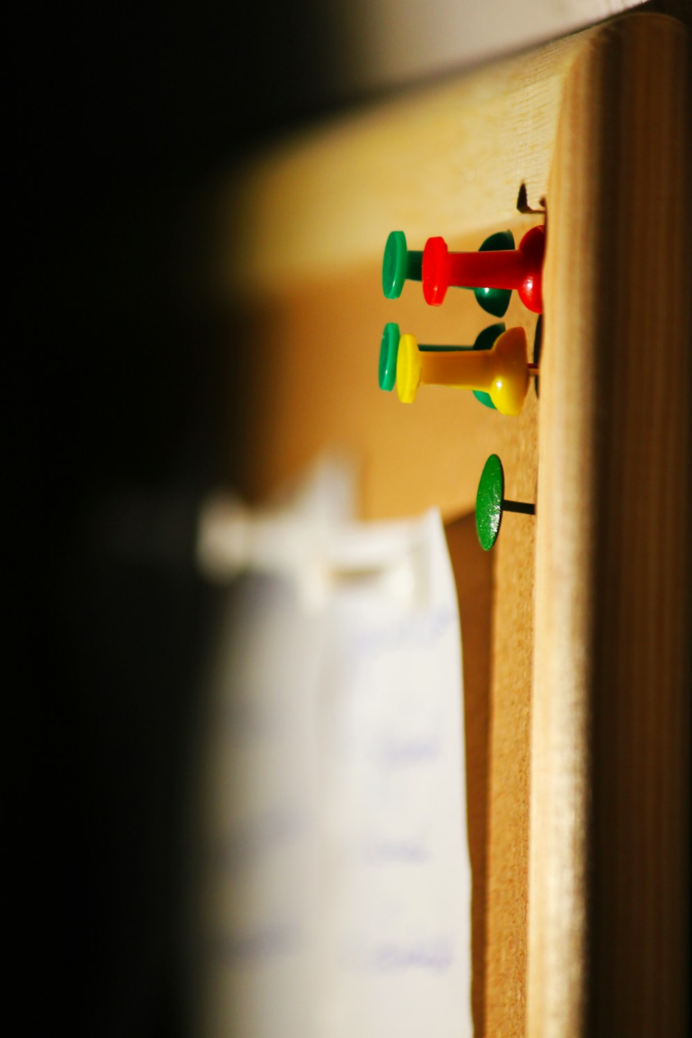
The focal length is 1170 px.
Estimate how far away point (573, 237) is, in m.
0.11
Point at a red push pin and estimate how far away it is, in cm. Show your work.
Pixel: (486, 269)
Edges: (422, 271), (542, 268)
Span in pixels = sqrt((542 - 422)^2 + (271 - 268)^2) = 120 px
Physical span ≈ 1.3 cm
Distance = focal length * physical span / span in pixels = 1170 * 1.3 / 120 = 12.7 cm
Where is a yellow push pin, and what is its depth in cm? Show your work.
Pixel: (470, 371)
Edges: (396, 369), (538, 371)
Span in pixels = sqrt((538 - 396)^2 + (371 - 369)^2) = 142 px
Physical span ≈ 1.5 cm
Distance = focal length * physical span / span in pixels = 1170 * 1.5 / 142 = 12.4 cm
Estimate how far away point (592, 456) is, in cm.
10.8
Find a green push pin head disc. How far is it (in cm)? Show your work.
Pixel: (490, 502)
Edges: (486, 550), (494, 454)
Span in pixels = sqrt((494 - 486)^2 + (550 - 454)^2) = 96 px
Physical span ≈ 1.0 cm
Distance = focal length * physical span / span in pixels = 1170 * 1.0 / 96 = 12.2 cm
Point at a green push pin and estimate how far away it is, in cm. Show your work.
Pixel: (412, 270)
Edges: (382, 263), (511, 290)
Span in pixels = sqrt((511 - 382)^2 + (290 - 263)^2) = 132 px
Physical span ≈ 1.5 cm
Distance = focal length * physical span / span in pixels = 1170 * 1.5 / 132 = 13.3 cm
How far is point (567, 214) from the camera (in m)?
0.11
